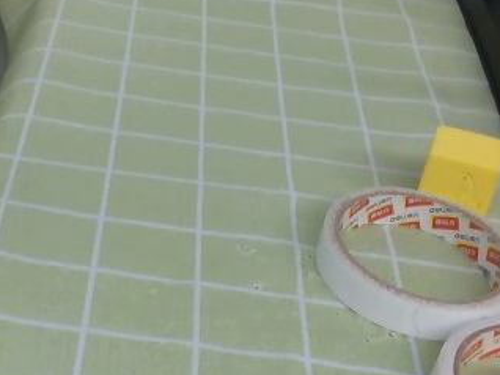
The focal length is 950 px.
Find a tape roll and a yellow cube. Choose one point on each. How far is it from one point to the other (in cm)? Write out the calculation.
Tape roll: at (414, 314), depth ~ 42.3 cm
Yellow cube: at (463, 170), depth ~ 47.6 cm
Offset in the image plane ~ 8.1 cm
Depth offset = 47.6 - 42.3 = 5.3 cm
Straight-line distance = sqrt(offset in the image plane**2 + depth offset**2) = sqrt(8.1**2 + 5.3**2) = 9.7 cm
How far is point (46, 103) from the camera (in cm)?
54.4
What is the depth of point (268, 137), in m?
0.54
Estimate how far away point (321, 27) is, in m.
0.67
